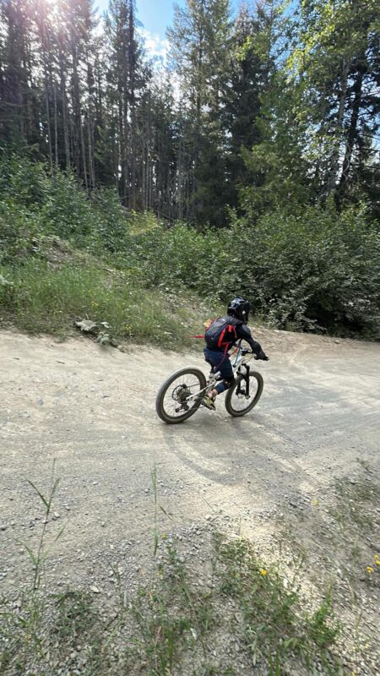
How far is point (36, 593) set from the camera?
70.3 inches

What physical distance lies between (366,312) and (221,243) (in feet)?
21.3

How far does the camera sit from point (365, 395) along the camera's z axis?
20.2ft

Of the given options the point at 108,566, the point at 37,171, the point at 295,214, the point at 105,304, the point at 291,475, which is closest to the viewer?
the point at 108,566

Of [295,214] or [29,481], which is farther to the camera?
[295,214]

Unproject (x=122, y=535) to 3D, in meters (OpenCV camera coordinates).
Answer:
(-0.48, 1.42, 2.28)

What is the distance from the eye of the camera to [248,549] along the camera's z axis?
7.64ft

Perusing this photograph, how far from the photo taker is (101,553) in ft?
6.91

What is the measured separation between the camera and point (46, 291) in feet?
21.0

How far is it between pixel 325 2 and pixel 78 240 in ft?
42.8

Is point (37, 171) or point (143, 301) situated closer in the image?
point (143, 301)

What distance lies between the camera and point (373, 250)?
39.1 ft

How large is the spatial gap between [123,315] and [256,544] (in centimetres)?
534

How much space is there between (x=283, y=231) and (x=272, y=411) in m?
9.69

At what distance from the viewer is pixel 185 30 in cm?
2870

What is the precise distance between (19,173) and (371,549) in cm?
1488

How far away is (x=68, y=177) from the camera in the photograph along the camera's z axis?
48.6 feet

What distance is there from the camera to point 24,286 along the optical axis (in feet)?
20.5

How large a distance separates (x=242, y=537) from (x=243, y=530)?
0.29 feet

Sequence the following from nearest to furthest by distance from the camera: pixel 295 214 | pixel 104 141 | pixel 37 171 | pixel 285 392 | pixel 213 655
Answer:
pixel 213 655
pixel 285 392
pixel 37 171
pixel 295 214
pixel 104 141

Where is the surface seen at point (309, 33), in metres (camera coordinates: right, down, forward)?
(4.66, -11.88, 12.33)

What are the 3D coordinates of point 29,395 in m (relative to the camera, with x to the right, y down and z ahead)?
(-1.95, 0.70, 3.82)

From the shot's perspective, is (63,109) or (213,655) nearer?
(213,655)
